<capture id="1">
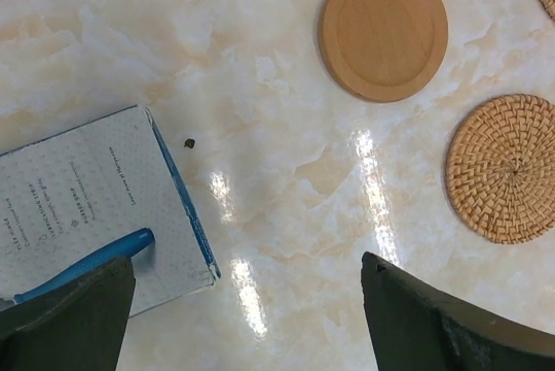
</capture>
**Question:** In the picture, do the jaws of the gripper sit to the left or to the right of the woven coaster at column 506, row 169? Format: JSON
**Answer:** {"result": "left"}

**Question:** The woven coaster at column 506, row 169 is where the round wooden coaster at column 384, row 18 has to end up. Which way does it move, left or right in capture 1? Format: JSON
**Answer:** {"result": "right"}

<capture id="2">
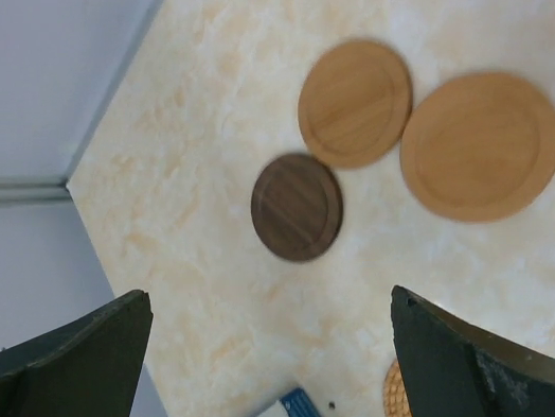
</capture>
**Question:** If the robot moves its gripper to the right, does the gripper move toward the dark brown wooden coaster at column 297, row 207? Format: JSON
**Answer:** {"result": true}

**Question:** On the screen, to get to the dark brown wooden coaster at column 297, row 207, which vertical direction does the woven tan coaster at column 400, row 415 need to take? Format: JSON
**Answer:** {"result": "up"}

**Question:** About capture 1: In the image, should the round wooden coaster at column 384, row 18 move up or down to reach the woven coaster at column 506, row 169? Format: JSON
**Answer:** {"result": "down"}

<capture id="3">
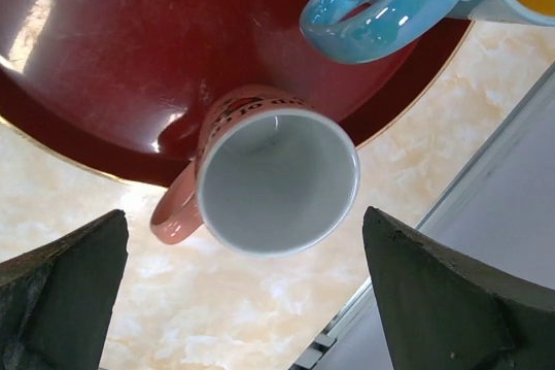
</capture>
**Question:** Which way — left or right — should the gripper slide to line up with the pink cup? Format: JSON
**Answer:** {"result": "right"}

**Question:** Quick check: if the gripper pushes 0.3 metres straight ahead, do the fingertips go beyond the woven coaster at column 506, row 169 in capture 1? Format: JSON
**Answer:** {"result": true}

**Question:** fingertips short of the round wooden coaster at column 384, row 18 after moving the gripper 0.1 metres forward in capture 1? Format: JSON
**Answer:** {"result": true}

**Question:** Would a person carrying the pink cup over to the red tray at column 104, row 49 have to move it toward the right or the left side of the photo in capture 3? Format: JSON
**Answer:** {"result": "left"}

